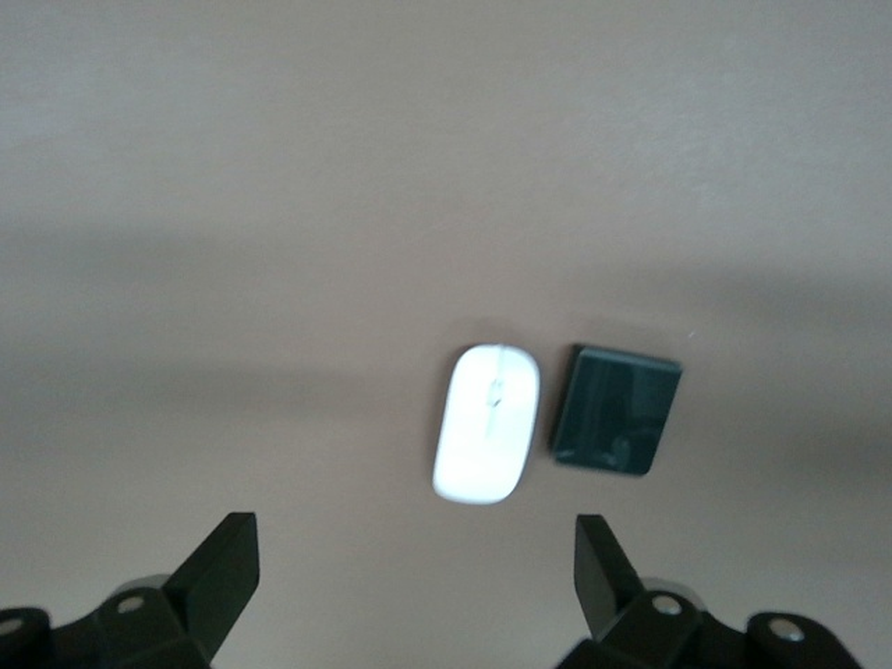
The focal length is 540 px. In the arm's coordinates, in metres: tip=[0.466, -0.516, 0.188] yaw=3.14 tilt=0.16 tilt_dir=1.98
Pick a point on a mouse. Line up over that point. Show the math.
Mouse: pixel (487, 441)
Where the gripper would land: (415, 364)
Gap right in the picture ≈ 0.045 m
Gap up in the picture ≈ -0.046 m
Picture right, in the arm's axes = (cos(yaw), sin(yaw)) = (cos(3.14), sin(3.14)) = (-1.000, 0.002)
Picture up, in the arm's axes = (-sin(yaw), cos(yaw)) = (-0.002, -1.000)
Move = gap right × picture right + gap up × picture up = 0.045 × (-1.000, 0.002) + (-0.046) × (-0.002, -1.000) = (-0.045, 0.046) m
Goal = tip + move = (0.466, -0.516) + (-0.045, 0.046) = (0.421, -0.470) m
Length of the move = √((-0.045)² + 0.046²) = 0.064 m
Lined up before the move (within 0.02 m)? 0.064 ≥ 0.02, so no
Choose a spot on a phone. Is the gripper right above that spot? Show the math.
Phone: pixel (616, 410)
Where the gripper would land: (415, 364)
Gap right in the picture ≈ 0.132 m
Gap up in the picture ≈ -0.032 m
Picture right, in the arm's axes = (cos(yaw), sin(yaw)) = (cos(3.14), sin(3.14)) = (-1.000, 0.002)
Picture up, in the arm's axes = (-sin(yaw), cos(yaw)) = (-0.002, -1.000)
Move = gap right × picture right + gap up × picture up = 0.132 × (-1.000, 0.002) + (-0.032) × (-0.002, -1.000) = (-0.132, 0.032) m
Goal = tip + move = (0.466, -0.516) + (-0.132, 0.032) = (0.334, -0.484) m
Length of the move = √((-0.132)² + 0.032²) = 0.136 m
Lined up (within 0.02 m)? 0.136 ≥ 0.02, so no
